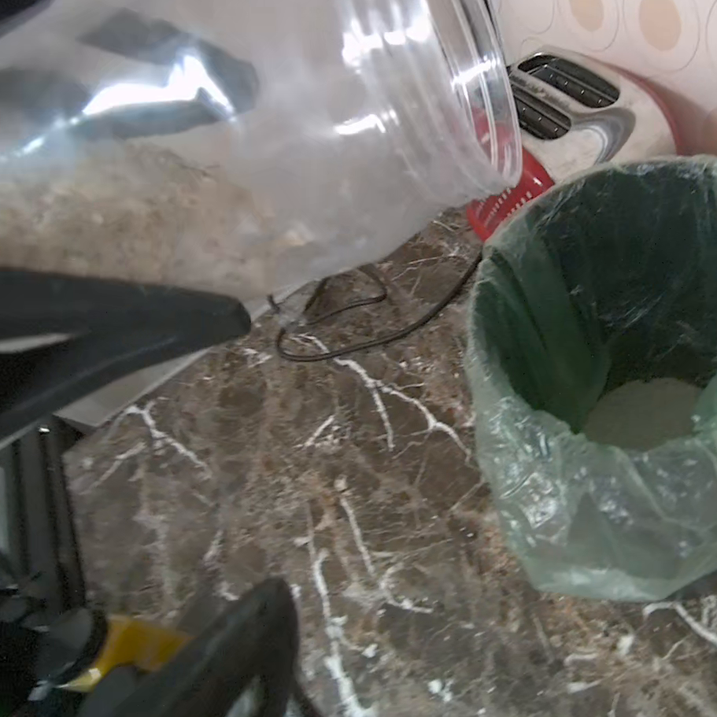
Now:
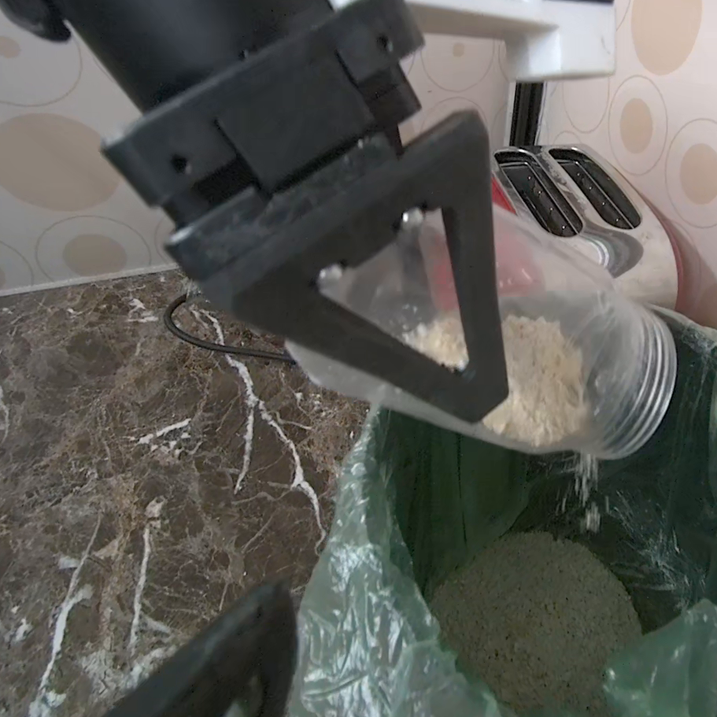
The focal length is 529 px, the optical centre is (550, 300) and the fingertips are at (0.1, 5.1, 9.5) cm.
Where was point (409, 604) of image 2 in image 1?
[544, 419]
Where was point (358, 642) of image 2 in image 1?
[521, 453]
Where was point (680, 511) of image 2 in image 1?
out of view
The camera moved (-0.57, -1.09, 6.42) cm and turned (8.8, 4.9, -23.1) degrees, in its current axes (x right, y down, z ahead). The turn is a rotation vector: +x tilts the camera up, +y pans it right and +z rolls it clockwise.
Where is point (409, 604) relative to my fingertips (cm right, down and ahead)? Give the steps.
In image 1: (544, 419)
Lens distortion: small, but non-square pixels can throw off triangulation
Depth by eye ≈ 16.4 cm
Right of the camera ≈ -4.4 cm
Down from the camera ≈ 8.8 cm
From the fingertips = (right, down, depth) − fingertips = (-4.4, 8.8, 16.4) − (0.1, 5.1, 9.5) = (-4.5, 3.7, 6.9) cm
Between the fingers? no
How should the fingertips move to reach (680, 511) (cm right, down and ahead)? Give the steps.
In image 1: out of view, so can't triangulate
Depth by eye ≈ 33.1 cm
Right of the camera ≈ 8.1 cm
Down from the camera ≈ 12.4 cm
From the fingertips = (right, down, depth) − fingertips = (8.1, 12.4, 33.1) − (0.1, 5.1, 9.5) = (8.0, 7.3, 23.6) cm
Between the fingers? no
